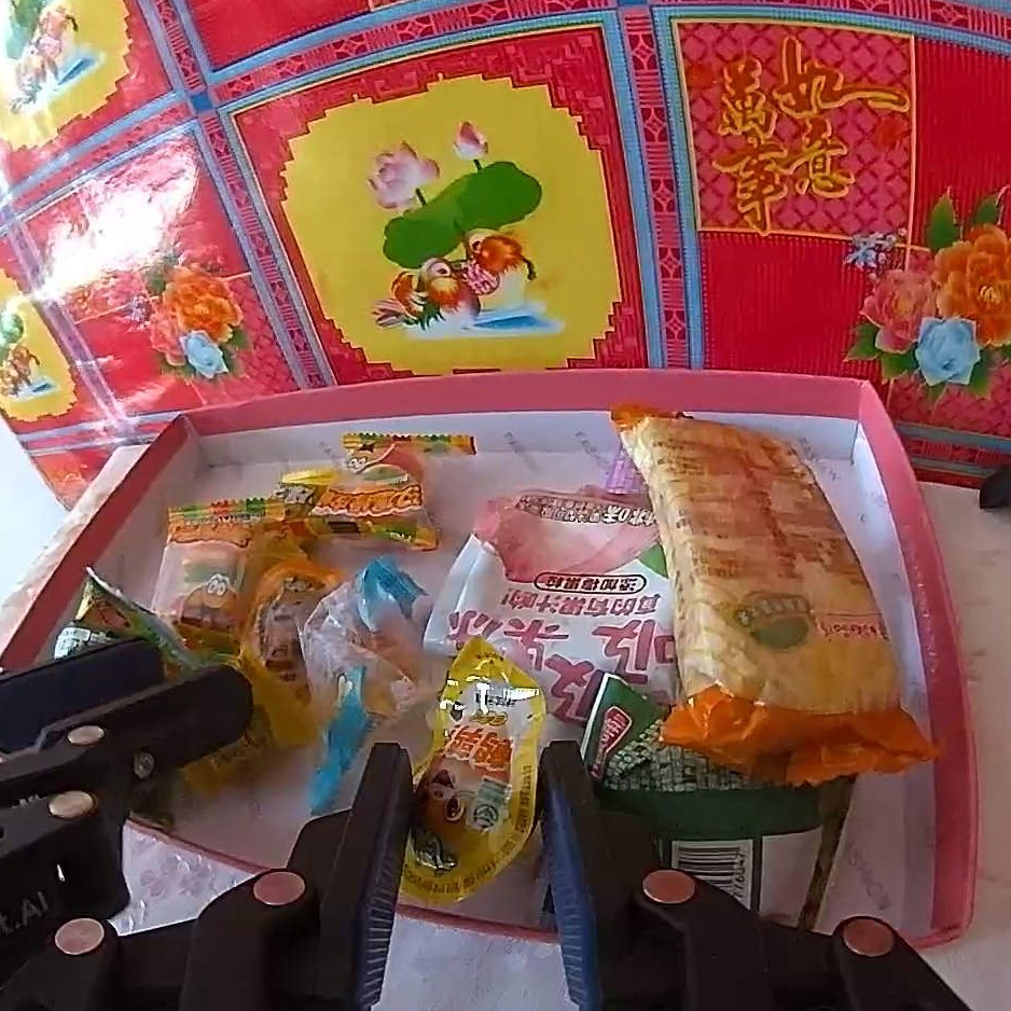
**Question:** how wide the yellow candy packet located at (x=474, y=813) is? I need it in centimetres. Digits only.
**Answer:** 2.0

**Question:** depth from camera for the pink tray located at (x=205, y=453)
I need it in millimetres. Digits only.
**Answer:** 278

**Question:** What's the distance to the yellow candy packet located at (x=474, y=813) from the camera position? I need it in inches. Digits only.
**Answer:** 4.2

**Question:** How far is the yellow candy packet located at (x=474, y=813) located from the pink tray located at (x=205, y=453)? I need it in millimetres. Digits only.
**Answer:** 233

